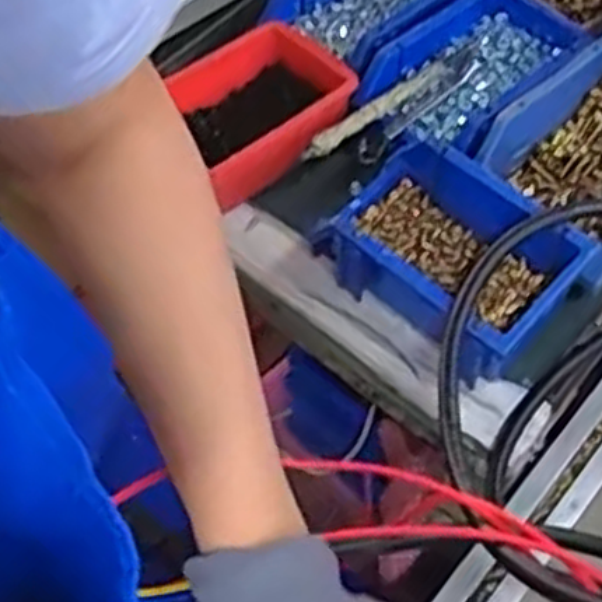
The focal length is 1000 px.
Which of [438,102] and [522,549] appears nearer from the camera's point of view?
[522,549]

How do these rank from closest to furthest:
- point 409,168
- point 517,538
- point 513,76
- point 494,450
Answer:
point 517,538 < point 494,450 < point 409,168 < point 513,76

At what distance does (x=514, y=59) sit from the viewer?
749 mm

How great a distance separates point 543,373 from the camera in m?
0.64

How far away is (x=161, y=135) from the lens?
1.363ft

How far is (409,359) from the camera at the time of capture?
2.102 ft

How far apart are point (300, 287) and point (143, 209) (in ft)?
0.90

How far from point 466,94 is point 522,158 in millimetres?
67

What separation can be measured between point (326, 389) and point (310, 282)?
0.15 meters

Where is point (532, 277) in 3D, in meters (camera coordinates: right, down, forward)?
(0.150, -0.015, 0.642)

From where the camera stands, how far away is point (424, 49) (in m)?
0.74

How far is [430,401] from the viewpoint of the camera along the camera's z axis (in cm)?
62.8

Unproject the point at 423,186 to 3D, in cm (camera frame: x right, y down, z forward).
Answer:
(8.4, -7.8, 67.7)

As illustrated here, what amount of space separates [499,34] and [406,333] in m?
0.27

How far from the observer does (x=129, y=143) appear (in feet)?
1.33

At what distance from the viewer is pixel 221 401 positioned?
414 millimetres

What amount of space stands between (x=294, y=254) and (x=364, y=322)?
0.07 m

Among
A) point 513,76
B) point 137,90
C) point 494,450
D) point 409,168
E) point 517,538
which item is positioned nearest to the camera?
point 137,90

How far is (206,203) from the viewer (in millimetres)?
428

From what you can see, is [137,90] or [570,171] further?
[570,171]

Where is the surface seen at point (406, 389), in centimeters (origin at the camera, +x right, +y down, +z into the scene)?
(6.7, 5.6, 63.6)

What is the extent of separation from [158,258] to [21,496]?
175 mm

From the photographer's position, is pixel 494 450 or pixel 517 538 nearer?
pixel 517 538
